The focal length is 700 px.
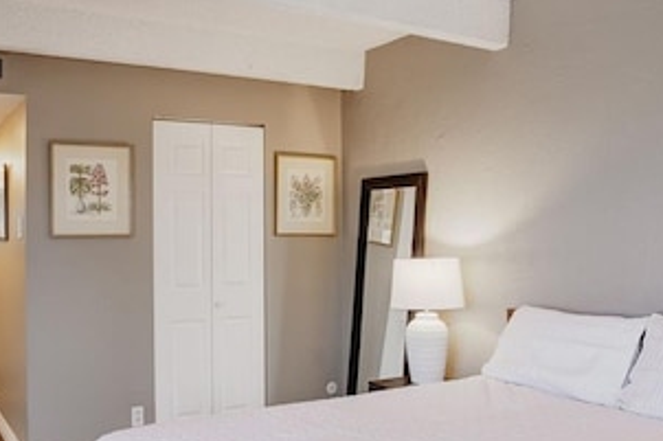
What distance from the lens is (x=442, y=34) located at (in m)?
3.48

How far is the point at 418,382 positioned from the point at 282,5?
79.5 inches

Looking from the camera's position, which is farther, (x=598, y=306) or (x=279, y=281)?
(x=279, y=281)

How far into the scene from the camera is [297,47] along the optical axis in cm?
437

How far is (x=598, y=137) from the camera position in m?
3.24

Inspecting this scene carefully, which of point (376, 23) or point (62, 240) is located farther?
point (62, 240)

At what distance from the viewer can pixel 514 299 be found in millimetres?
3587

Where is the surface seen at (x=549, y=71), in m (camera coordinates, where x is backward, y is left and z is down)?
(-3.47, -1.03, -0.71)

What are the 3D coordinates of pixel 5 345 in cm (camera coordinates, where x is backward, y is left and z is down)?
(-455, 219, 84)

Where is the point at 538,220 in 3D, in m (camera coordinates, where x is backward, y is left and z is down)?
(-3.49, -0.99, 0.00)

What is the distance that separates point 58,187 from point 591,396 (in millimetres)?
2910

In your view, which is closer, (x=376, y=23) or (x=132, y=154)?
(x=376, y=23)

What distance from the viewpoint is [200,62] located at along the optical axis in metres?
4.01

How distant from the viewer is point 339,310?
16.1ft

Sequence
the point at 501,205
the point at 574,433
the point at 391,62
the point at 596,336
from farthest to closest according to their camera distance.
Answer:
the point at 391,62 → the point at 501,205 → the point at 596,336 → the point at 574,433

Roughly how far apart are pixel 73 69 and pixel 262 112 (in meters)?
1.23

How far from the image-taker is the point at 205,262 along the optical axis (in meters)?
4.42

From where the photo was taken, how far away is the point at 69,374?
12.9 feet

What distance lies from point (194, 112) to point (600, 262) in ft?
8.15

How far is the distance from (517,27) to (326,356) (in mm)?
2470

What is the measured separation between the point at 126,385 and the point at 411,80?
251 centimetres

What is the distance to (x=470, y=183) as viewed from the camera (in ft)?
12.6

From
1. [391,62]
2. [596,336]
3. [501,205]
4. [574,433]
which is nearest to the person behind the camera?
[574,433]
